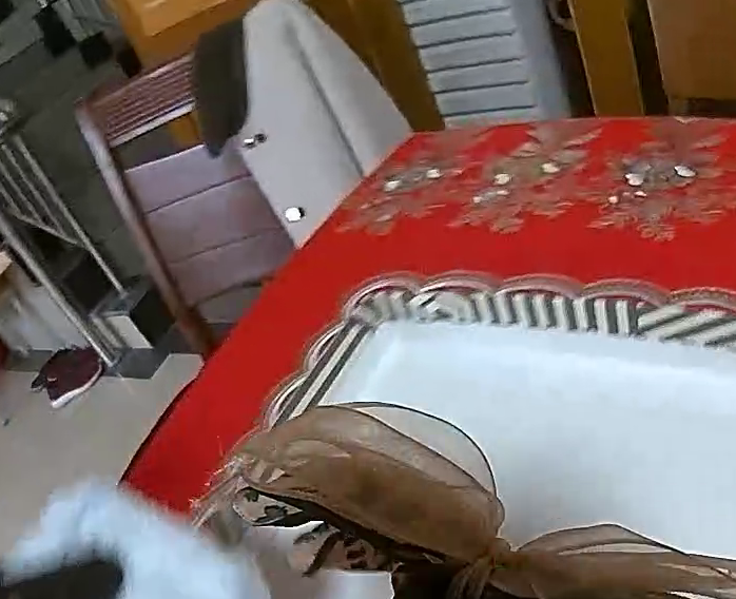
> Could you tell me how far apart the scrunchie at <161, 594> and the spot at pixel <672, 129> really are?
Approximately 49.4 centimetres
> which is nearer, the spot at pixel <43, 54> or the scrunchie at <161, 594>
The scrunchie at <161, 594>
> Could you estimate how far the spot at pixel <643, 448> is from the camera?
Approximately 25.0 centimetres
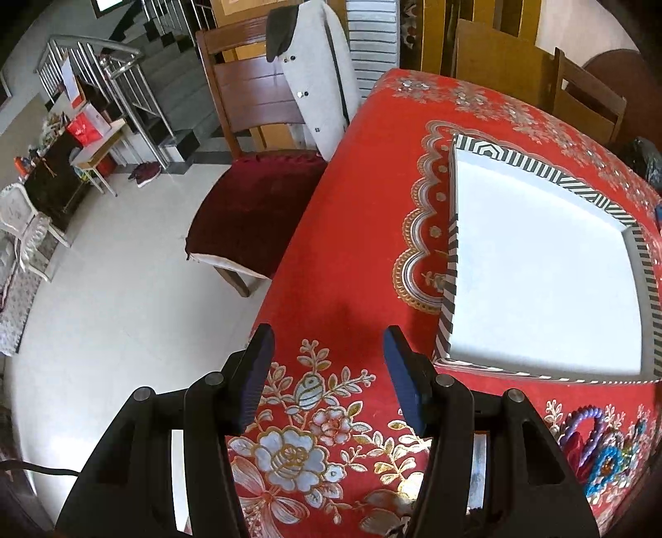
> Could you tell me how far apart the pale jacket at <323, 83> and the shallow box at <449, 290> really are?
Approximately 68.9 centimetres
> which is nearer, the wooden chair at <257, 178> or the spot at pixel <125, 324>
The wooden chair at <257, 178>
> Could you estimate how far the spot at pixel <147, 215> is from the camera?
Approximately 137.5 centimetres
